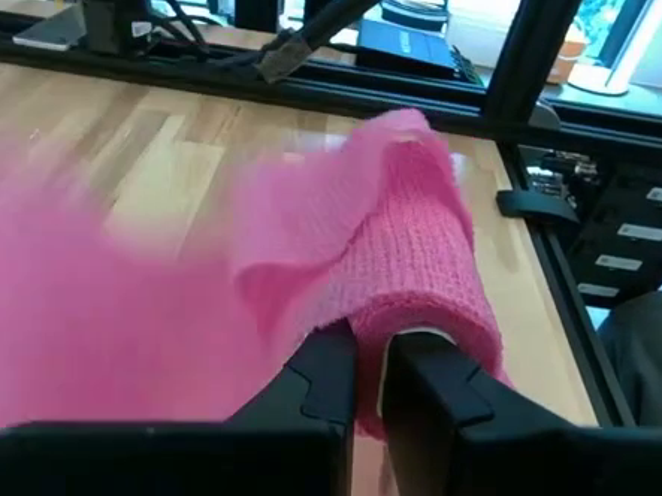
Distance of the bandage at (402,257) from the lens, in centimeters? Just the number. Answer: 9.8
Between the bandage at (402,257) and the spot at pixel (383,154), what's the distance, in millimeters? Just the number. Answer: 35
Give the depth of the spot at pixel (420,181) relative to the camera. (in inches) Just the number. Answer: 4.7
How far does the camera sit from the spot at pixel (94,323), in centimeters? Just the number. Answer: 23.9
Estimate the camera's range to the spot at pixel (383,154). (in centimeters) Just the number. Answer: 12.2
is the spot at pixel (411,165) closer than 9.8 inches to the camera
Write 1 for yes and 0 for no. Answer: 1
